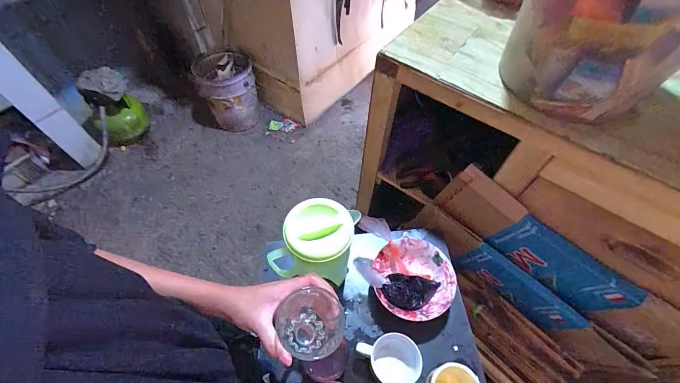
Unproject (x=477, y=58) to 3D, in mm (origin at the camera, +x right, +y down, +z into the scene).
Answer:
(242, -233, 560)

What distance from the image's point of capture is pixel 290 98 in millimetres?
1676

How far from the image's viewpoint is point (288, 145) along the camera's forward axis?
1.67m

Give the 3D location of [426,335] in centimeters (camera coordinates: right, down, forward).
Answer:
(16.0, 26.8, 59.3)

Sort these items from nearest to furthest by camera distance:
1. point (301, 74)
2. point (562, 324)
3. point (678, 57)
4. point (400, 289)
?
point (678, 57)
point (400, 289)
point (562, 324)
point (301, 74)

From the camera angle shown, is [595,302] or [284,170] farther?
[284,170]

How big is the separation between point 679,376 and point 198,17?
2183 millimetres

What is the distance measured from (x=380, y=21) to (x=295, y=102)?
0.62m

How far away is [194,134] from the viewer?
1639 millimetres

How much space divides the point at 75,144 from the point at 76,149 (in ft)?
0.07

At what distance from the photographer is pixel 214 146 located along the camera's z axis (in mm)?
1635

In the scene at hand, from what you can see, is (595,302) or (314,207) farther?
(595,302)

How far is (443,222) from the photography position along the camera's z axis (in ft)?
2.42

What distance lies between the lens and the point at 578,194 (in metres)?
0.51

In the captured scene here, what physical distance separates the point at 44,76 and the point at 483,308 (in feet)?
6.36

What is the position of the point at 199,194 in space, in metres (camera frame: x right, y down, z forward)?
(-0.681, 0.014, 1.540)

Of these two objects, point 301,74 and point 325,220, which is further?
point 301,74

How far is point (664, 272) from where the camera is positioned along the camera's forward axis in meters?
0.51

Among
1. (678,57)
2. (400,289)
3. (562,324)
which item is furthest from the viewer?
(562,324)

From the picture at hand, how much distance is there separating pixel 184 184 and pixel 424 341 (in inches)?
53.69

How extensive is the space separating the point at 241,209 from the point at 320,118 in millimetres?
671

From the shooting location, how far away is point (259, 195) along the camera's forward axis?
1570 millimetres

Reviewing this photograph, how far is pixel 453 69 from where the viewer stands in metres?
0.55
